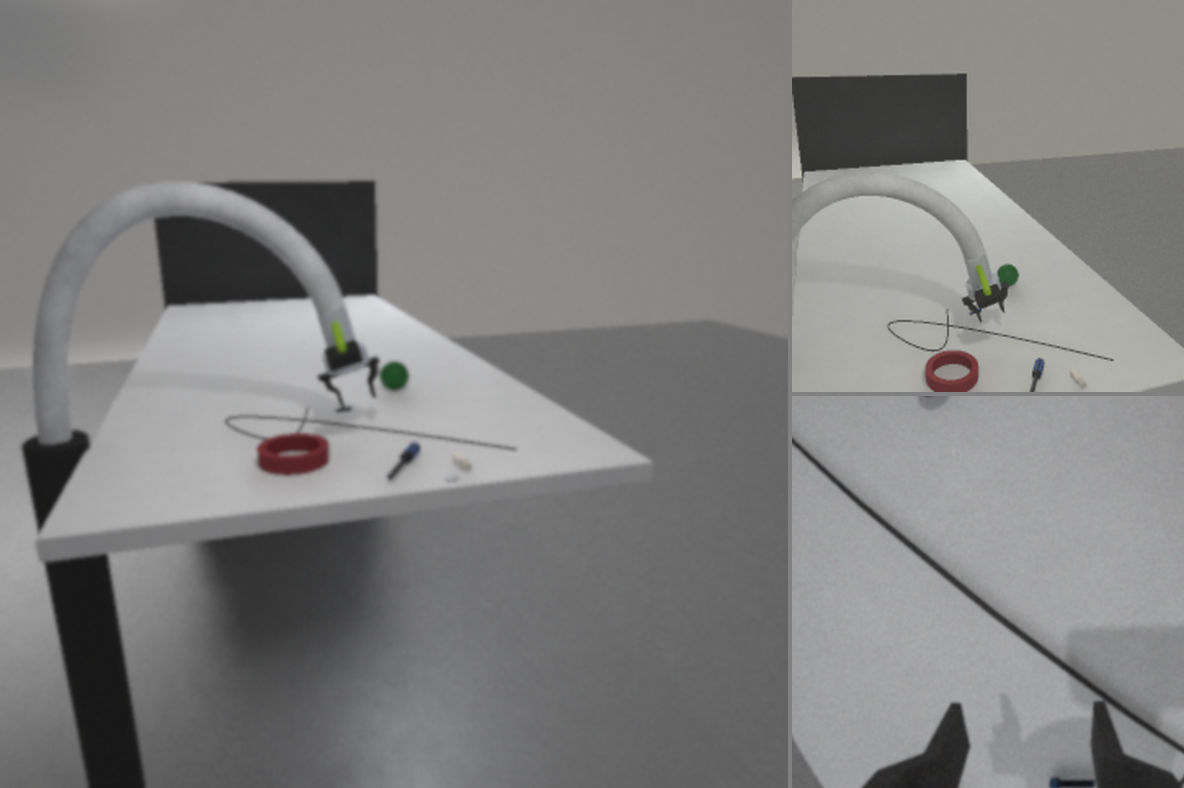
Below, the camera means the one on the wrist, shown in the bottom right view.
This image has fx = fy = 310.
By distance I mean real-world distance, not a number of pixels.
The direct distance between the spot at pixel column 906, row 656 and the spot at pixel column 1164, row 421 works out to 181 millimeters.
The image puts the spot at pixel column 937, row 675 at a depth of 179 millimeters.
In camera coordinates, the bolt at column 1069, row 783 has a depth of 158 millimeters.
distance from the bolt at column 1069, row 783 to the spot at pixel column 1118, row 607 is roughly 114 millimeters
The spot at pixel column 904, row 729 and the spot at pixel column 895, row 679 are 46 millimeters apart.
From the lens, the spot at pixel column 904, row 729 is about 213 millimeters away.
Straight-line distance, the spot at pixel column 937, row 675 to the spot at pixel column 995, row 777: 86 millimeters.
